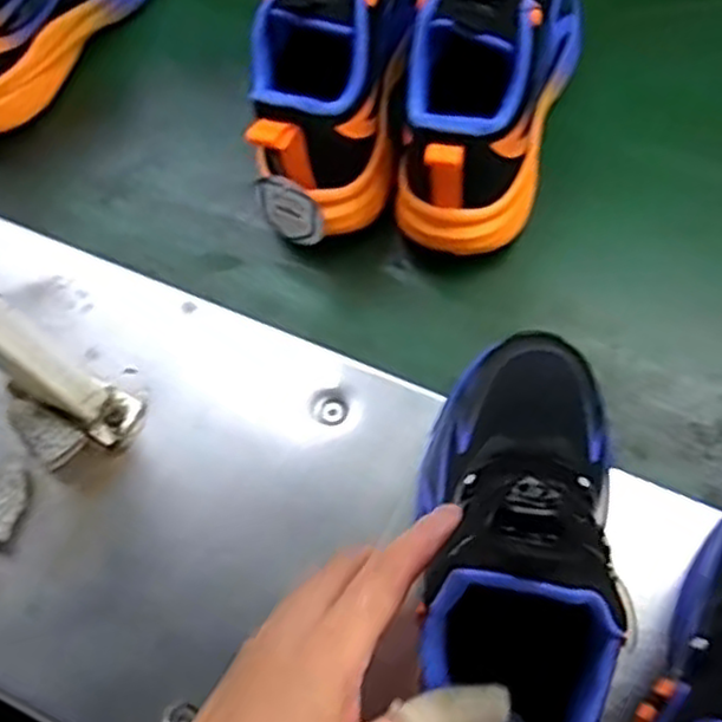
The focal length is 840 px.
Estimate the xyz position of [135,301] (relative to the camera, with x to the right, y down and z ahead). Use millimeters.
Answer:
(-135, -35, 515)

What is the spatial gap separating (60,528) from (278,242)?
21.5 centimetres

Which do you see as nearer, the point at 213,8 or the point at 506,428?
the point at 506,428

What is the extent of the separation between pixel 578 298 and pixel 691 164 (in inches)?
4.77

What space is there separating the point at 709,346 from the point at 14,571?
40.6 centimetres

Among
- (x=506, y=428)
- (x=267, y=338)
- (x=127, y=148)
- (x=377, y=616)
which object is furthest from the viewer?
(x=127, y=148)

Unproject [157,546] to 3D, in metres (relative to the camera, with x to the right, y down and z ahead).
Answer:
(-0.109, 0.100, 0.454)

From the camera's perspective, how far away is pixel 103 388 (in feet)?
1.589

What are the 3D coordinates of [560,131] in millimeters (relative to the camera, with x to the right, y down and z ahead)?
(128, -147, 542)

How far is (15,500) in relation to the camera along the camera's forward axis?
46.2cm

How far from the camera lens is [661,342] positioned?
48.1 centimetres

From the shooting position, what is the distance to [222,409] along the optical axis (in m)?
0.483

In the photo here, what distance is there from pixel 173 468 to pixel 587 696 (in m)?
0.259

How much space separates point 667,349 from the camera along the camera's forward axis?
1.572 feet

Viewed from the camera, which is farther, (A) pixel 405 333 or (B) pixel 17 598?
(A) pixel 405 333

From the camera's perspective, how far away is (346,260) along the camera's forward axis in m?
0.538

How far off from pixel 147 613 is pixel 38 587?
0.199ft

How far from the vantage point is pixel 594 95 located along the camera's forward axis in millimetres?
557

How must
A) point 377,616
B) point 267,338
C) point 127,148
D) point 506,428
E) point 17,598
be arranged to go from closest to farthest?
1. point 377,616
2. point 506,428
3. point 17,598
4. point 267,338
5. point 127,148

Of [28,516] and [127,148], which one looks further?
[127,148]

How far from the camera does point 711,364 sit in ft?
1.554

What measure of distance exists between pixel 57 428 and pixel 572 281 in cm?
30.9

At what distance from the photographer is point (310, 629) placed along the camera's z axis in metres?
0.300
